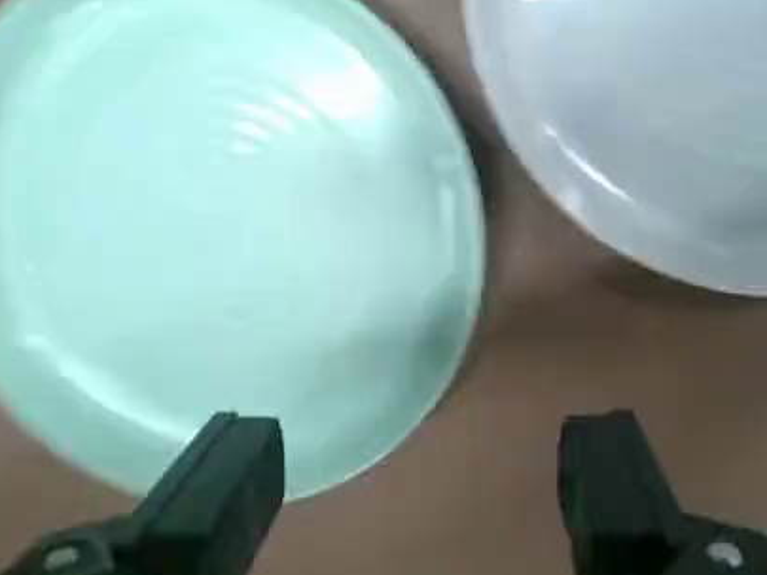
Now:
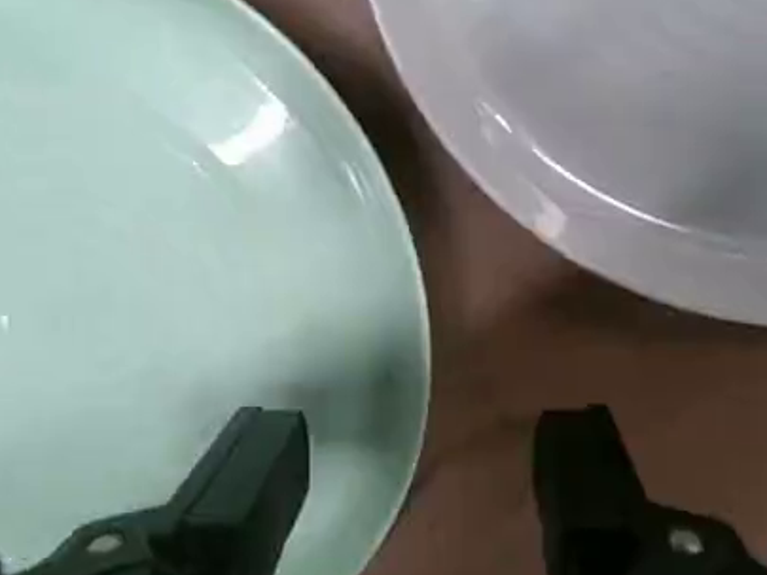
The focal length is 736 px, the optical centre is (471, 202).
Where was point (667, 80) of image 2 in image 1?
[679, 113]
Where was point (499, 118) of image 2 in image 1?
[550, 130]
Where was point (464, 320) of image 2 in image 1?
[510, 277]
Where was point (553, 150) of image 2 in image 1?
[590, 156]
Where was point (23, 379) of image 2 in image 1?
[169, 290]
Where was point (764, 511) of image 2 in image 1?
[723, 448]
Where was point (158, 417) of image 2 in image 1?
[268, 329]
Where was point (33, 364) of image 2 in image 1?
[178, 279]
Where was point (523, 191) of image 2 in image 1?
[566, 183]
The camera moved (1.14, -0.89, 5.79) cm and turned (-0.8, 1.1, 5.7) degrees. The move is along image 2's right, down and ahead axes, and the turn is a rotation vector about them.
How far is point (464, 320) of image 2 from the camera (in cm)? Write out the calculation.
Match in image 1: (510, 277)
Lens distortion: small
Corrected for the turn = (510, 277) rotated by (0.8, -1.1, -5.7) degrees = (503, 263)
Parallax in y = 263 - 320 = -57 px
Pixels from centre = 263 - 202 = 61 px
Depth = (focal length * move down - pixels from centre * move ahead) / parallax = (736 * (-0.89) - 61 * 5.79) / (-57) = (-655.04 - 353.19) / (-57) = -1008.23 / (-57) = 17.7 cm
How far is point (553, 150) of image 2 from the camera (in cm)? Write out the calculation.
Match in image 1: (590, 156)
Lens distortion: small
Corrected for the turn = (590, 156) rotated by (0.8, -1.1, -5.7) degrees = (570, 135)
Parallax in x = 570 - 553 = 17 px
Pixels from centre = 570 - 471 = 99 px
Depth = (focal length * move right - pixels from centre * move ahead) / parallax = (736 * 1.14 - 99 * 5.79) / 17 = (839.04 - 573.21) / 17 = 265.83 / 17 = 15.6 cm
